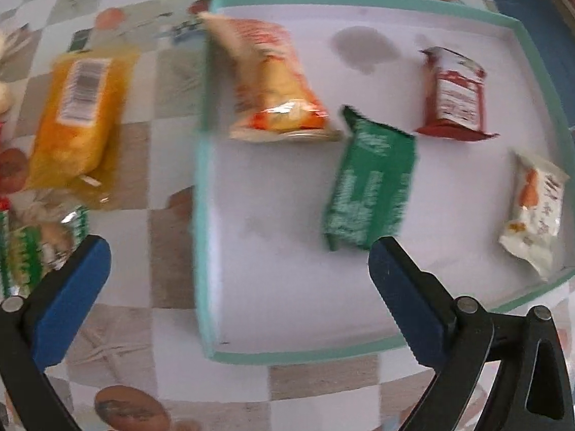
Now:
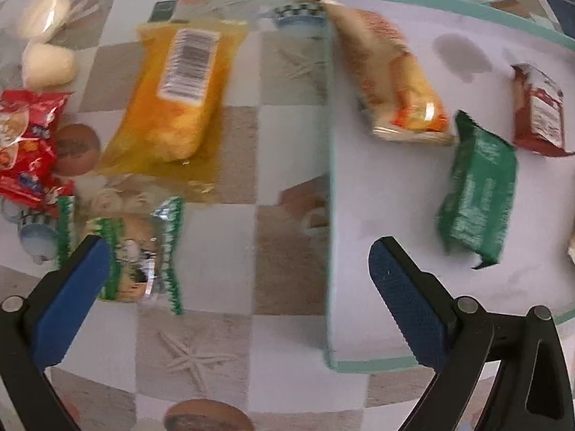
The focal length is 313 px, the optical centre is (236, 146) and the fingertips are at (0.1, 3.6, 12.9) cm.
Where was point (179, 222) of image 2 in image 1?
[85, 227]
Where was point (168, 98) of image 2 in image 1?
[65, 123]
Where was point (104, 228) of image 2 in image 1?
[27, 235]
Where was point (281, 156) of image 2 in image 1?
[170, 164]
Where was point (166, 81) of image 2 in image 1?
[63, 108]
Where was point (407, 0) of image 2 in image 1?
[301, 1]
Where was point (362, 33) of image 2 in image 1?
[232, 43]
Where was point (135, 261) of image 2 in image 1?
[51, 262]
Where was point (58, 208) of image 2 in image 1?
out of view
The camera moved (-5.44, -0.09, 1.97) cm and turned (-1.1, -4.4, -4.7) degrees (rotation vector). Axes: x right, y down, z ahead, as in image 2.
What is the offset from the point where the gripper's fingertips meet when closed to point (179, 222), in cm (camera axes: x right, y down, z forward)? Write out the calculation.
Match in image 1: (85, 227)
Lens distortion: too large to triangulate
Estimated depth ≈ 17.0 cm
Right of the camera ≈ -3.2 cm
Down from the camera ≈ 4.3 cm
Offset = (right, down, depth) - fingertips = (-3.2, 4.3, 17.0) - (0.1, 3.6, 12.9) = (-3.3, 0.7, 4.1) cm
Between the fingers? no
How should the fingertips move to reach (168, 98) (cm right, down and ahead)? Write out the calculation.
Match in image 1: (65, 123)
Lens distortion: too large to triangulate
Estimated depth ≈ 16.0 cm
Right of the camera = (x - centre x) × depth / focal length = (168 - 236) × 16.0 / 313 = -3.5 cm
Down from the camera = (y - centre y) × depth / focal length = (98 - 146) × 16.0 / 313 = -2.5 cm
Offset = (right, down, depth) - fingertips = (-3.5, -2.5, 16.0) - (0.1, 3.6, 12.9) = (-3.6, -6.1, 3.1) cm
Between the fingers? no
